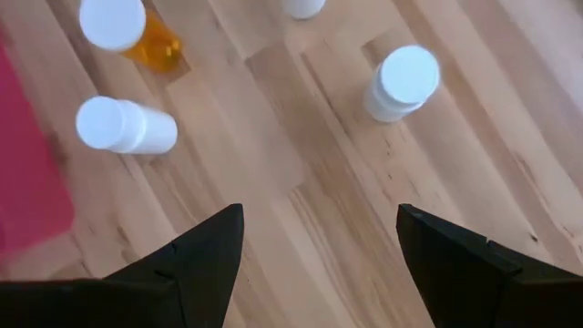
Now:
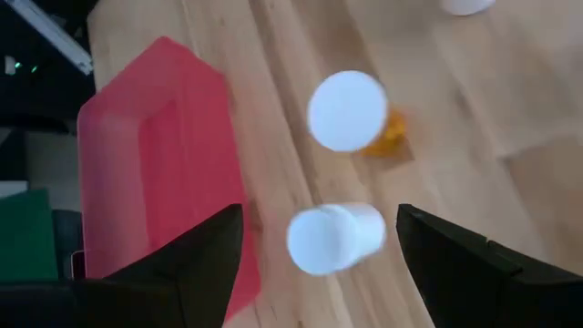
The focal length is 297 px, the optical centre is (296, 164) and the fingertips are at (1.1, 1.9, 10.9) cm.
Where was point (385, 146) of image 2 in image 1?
[166, 61]
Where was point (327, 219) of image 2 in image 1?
[116, 105]
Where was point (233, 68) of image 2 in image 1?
out of view
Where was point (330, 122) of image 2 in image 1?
[99, 21]
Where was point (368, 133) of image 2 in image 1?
[132, 34]
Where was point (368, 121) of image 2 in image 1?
[132, 24]
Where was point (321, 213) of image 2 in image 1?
[108, 99]
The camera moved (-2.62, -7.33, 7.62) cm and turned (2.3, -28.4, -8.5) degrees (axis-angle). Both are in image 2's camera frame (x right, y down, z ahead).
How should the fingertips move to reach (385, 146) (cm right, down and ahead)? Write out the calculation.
In image 1: (166, 61)
Lens distortion: small
With the camera's turn undone = (166, 61) rotated by (-2.3, 28.4, 8.5) degrees = (335, 75)
Shift in y = 75 − 146 = -71 px
Pixels from centre = 75 − 164 = -89 px
Depth = (focal length × move down − pixels from centre × move ahead) ÷ shift = (297 × (-7.33) − (-89) × 7.62) ÷ (-71) = (-2177.01 − (-678.18)) ÷ (-71) = -1498.83 ÷ (-71) = 21.1 cm
Right of the camera = (x − centre x) × depth ÷ focal length = (385 − 296) × 21.1 ÷ 297 = 6.3 cm
Down from the camera = (y − centre y) × depth ÷ focal length = (146 − 164) × 21.1 ÷ 297 = -1.3 cm
Offset = (right, down, depth) − fingertips = (6.3, -1.3, 21.1) − (1.1, 1.9, 10.9) = (5.2, -3.2, 10.2) cm
Would closing now pinch that exact spot? no
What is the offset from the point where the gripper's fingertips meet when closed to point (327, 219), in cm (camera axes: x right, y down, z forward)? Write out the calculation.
In image 1: (116, 105)
Lens distortion: small
With the camera's turn undone = (116, 105) rotated by (-2.3, 28.4, 8.5) degrees = (289, 113)
Shift in y = 113 − 219 = -106 px
Pixels from centre = 113 − 164 = -51 px
Depth = (focal length × move down − pixels from centre × move ahead) ÷ shift = (297 × (-7.33) − (-51) × 7.62) ÷ (-106) = (-2177.01 − (-388.62)) ÷ (-106) = -1788.39 ÷ (-106) = 16.9 cm
Right of the camera = (x − centre x) × depth ÷ focal length = (327 − 296) × 16.9 ÷ 297 = 1.8 cm
Down from the camera = (y − centre y) × depth ÷ focal length = (219 − 164) × 16.9 ÷ 297 = 3.1 cm
Offset = (right, down, depth) − fingertips = (1.8, 3.1, 16.9) − (1.1, 1.9, 10.9) = (0.7, 1.2, 6.0) cm
Would closing now pinch that exact spot? no
